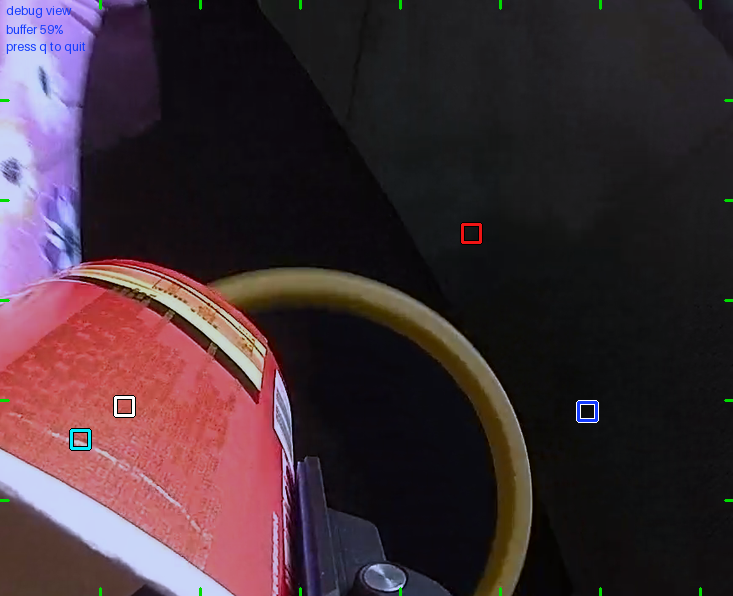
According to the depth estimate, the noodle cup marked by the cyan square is 5.6 centimetres from the camera.
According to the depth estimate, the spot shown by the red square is 68.4 centimetres from the camera.
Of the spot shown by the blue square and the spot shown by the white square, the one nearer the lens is the spot shown by the white square.
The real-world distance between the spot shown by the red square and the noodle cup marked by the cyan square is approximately 66.1 centimetres.
